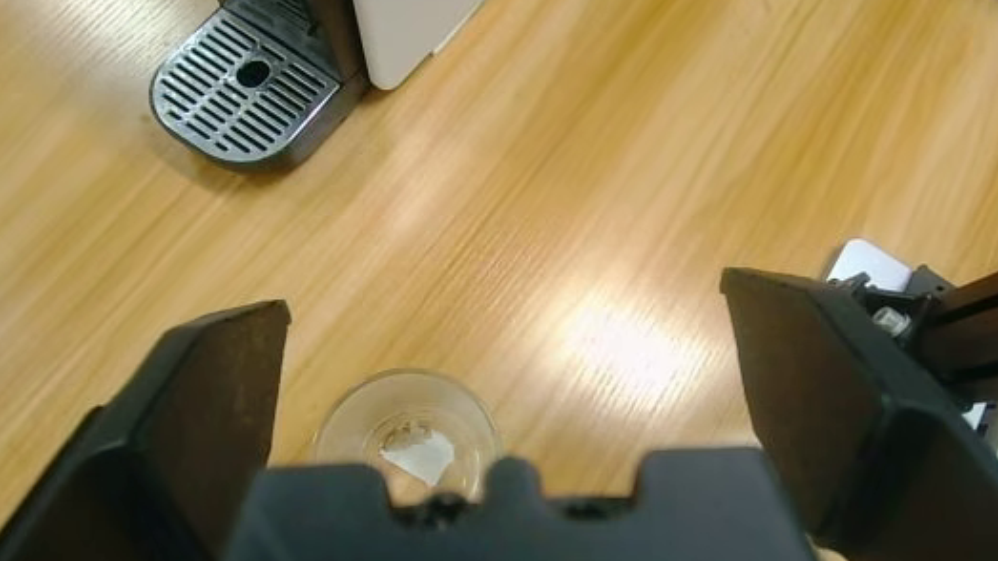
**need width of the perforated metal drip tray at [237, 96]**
approx. 0.083 meters

